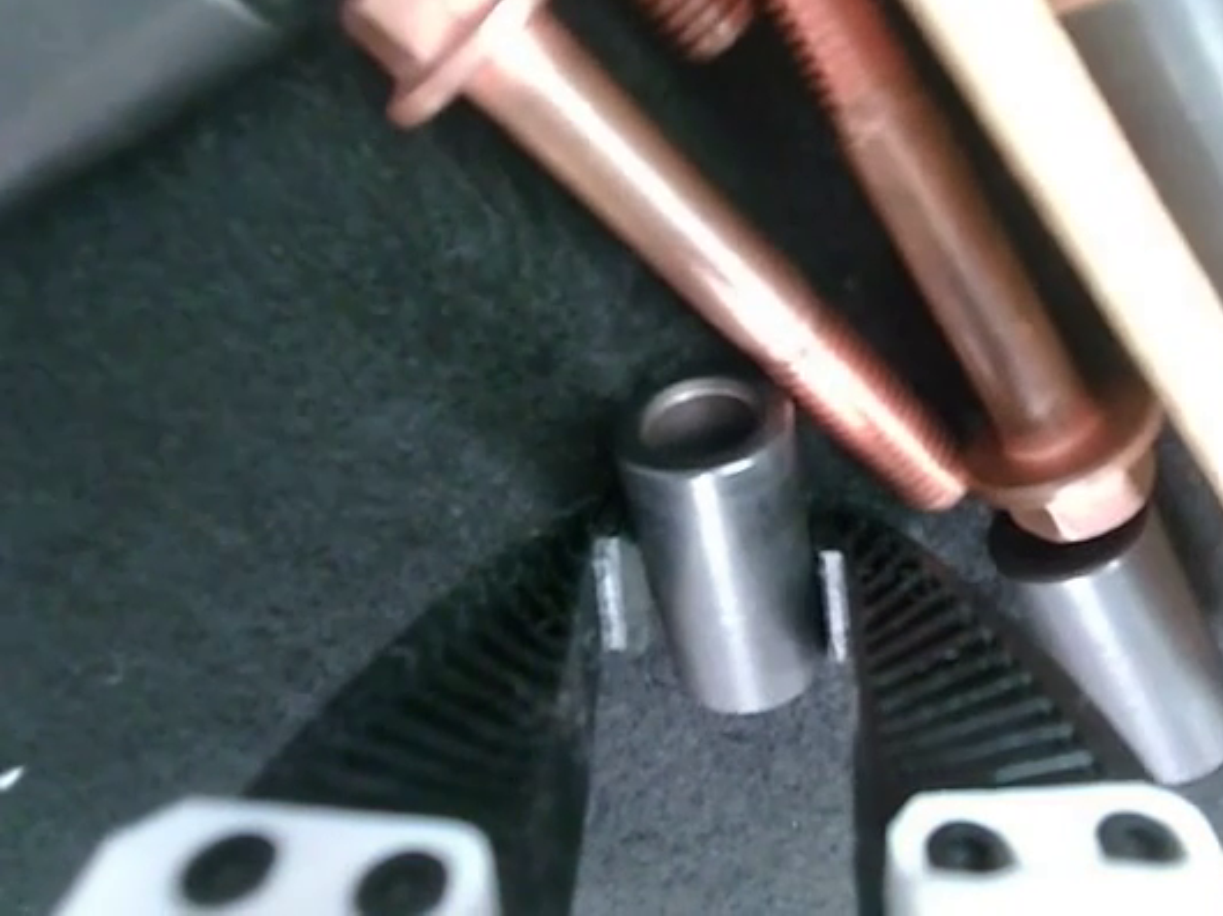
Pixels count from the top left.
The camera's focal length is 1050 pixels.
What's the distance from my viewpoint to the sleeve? approx. 108 mm
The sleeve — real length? approx. 39 mm
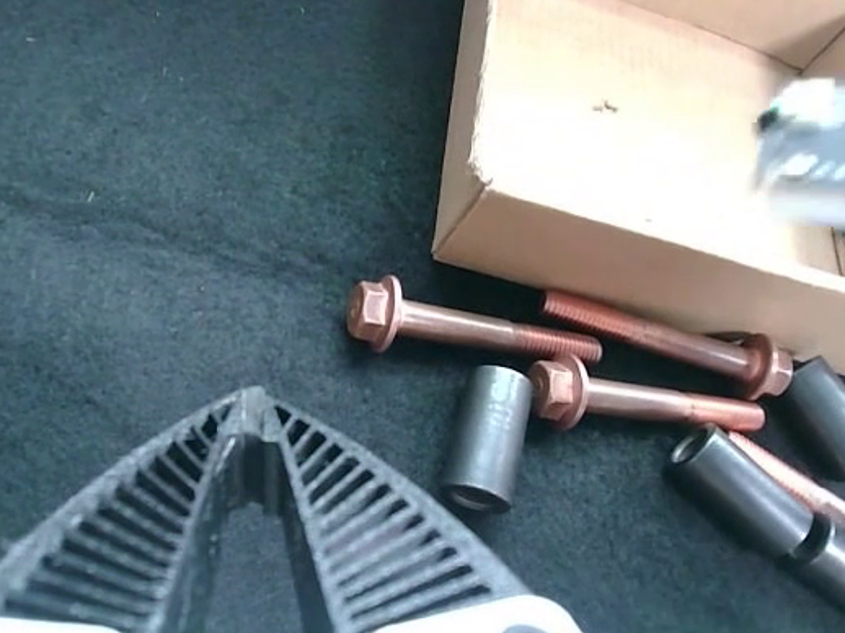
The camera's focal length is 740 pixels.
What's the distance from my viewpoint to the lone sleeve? approx. 176 mm
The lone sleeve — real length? approx. 35 mm
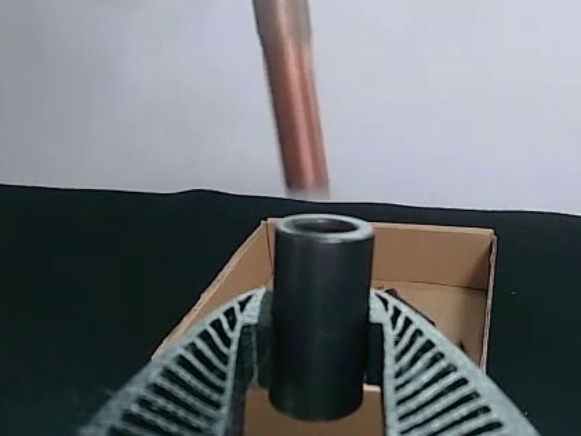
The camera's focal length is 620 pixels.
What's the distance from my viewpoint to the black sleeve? approx. 115 mm
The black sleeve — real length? approx. 40 mm
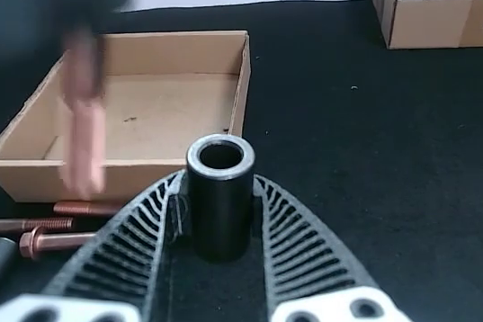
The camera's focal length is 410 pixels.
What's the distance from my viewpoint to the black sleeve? approx. 112 mm
